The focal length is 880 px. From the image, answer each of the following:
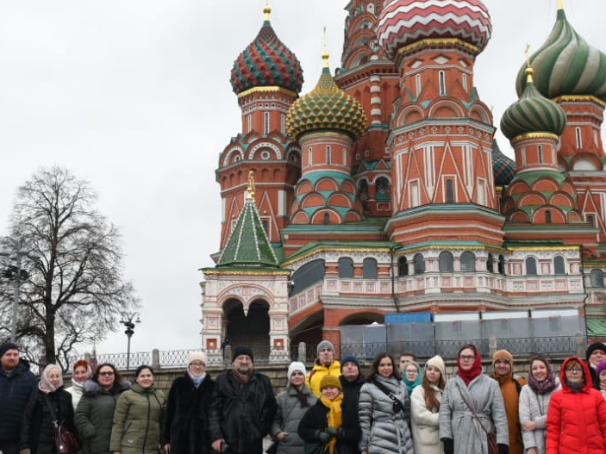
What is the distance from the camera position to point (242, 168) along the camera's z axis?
43.7 metres

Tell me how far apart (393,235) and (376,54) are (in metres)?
12.9

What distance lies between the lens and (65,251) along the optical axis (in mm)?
34735

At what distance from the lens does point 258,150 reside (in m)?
43.9

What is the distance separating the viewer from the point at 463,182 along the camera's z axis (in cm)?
3649

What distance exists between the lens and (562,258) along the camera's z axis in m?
36.6

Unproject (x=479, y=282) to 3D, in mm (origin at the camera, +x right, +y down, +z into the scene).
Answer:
(6881, 2172, 34704)

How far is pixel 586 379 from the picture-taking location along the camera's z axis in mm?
6923

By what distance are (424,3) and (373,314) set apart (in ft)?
45.2

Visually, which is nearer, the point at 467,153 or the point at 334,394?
the point at 334,394

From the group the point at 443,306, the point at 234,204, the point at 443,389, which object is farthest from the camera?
the point at 234,204

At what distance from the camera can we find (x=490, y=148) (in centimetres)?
3822

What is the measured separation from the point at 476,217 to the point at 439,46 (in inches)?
310

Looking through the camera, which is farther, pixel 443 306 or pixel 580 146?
pixel 580 146

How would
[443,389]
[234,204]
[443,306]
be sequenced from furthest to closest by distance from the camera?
[234,204] > [443,306] > [443,389]

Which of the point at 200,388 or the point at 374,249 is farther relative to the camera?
the point at 374,249

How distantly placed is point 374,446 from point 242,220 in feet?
88.1

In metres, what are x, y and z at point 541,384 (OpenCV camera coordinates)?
(1.92, 1.27, 7.19)

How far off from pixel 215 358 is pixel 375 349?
20.9 feet

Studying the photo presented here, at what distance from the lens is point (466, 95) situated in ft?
125

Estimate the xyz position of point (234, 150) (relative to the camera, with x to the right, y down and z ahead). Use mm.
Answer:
(-3494, -3890, 44379)

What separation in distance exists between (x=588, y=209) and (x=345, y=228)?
44.4ft

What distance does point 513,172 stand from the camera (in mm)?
42944
